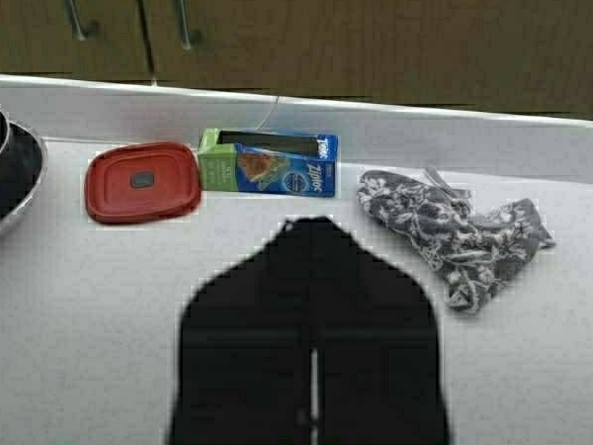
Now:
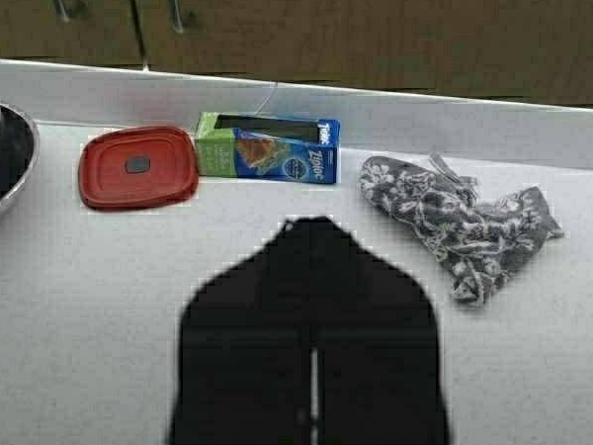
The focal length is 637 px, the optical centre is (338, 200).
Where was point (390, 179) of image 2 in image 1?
[387, 192]
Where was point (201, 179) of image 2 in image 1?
[203, 193]
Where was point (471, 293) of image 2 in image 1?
[466, 300]
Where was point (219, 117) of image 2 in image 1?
[221, 133]
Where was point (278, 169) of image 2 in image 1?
[278, 183]
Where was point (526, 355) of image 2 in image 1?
[519, 360]
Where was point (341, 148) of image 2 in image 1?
[340, 163]
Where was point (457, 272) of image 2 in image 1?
[451, 280]
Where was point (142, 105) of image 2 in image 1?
[147, 122]
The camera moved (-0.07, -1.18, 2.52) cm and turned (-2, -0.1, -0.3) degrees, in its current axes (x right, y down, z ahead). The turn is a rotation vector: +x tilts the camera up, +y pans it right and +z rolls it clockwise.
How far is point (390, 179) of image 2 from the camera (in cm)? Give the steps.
Same point in image 1: (387, 192)
Lens distortion: small
With the camera's turn undone = (387, 192) rotated by (2, 0.1, 0.3) degrees = (388, 170)
Parallax in y = 170 - 179 = -9 px, too small to triangulate
Estimated depth ≈ 79.3 cm
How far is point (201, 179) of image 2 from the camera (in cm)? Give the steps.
Same point in image 1: (203, 193)
Lens distortion: small
With the camera's turn undone = (203, 193) rotated by (2, 0.1, 0.3) degrees = (204, 170)
Parallax in y = 170 - 179 = -9 px, too small to triangulate
Estimated depth ≈ 83.3 cm
